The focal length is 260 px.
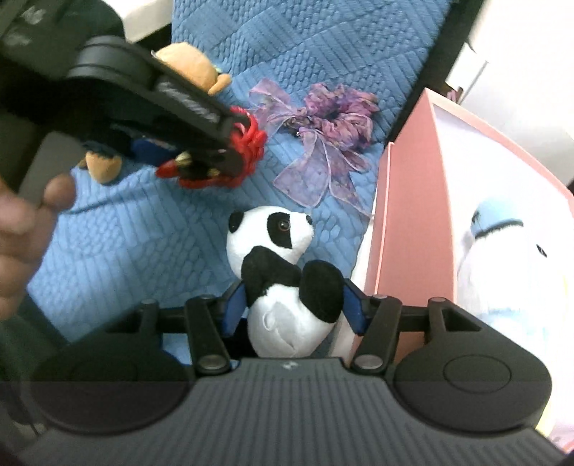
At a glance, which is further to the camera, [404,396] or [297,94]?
[297,94]

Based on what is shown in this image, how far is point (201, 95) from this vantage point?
0.103 m

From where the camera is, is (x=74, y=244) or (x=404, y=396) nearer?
(x=404, y=396)

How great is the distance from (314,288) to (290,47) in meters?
0.267

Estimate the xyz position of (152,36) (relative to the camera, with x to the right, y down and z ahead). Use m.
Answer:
(-0.192, -0.261, 0.279)

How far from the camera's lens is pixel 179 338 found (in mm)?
167

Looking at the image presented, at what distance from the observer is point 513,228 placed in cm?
16.5

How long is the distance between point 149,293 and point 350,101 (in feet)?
0.877

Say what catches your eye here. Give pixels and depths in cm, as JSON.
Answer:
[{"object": "panda plush", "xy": [283, 272], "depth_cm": 12.3}, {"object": "pink box", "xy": [413, 215], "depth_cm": 17.1}]

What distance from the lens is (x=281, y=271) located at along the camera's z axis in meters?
0.124

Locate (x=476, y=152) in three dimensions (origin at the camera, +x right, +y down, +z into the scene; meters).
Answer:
(0.212, -0.073, 0.235)

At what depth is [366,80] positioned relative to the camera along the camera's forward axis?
25.4cm

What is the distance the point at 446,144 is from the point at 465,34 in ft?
0.402

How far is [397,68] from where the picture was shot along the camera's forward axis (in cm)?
22.4

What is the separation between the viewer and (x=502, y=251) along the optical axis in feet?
0.517

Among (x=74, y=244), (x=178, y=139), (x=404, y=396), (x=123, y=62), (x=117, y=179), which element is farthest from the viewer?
(x=117, y=179)

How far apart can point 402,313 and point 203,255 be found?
16.4 centimetres

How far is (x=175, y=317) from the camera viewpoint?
7.9 cm
